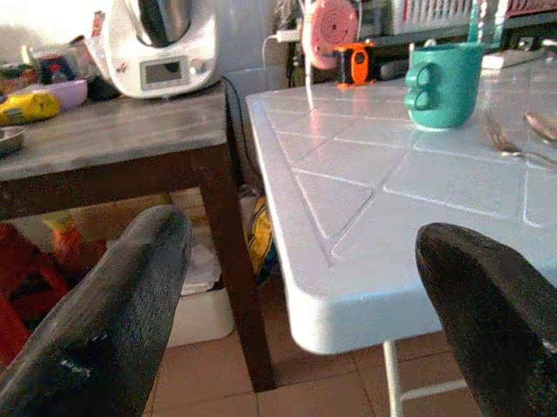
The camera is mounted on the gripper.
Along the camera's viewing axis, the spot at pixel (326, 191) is 32 cm out.
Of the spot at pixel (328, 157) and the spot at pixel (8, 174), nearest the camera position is the spot at pixel (328, 157).
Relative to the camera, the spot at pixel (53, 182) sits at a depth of 57 cm.
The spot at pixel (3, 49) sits 103 cm from the camera.
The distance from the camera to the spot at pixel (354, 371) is 95 cm.
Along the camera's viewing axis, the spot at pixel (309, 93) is 75 cm out.
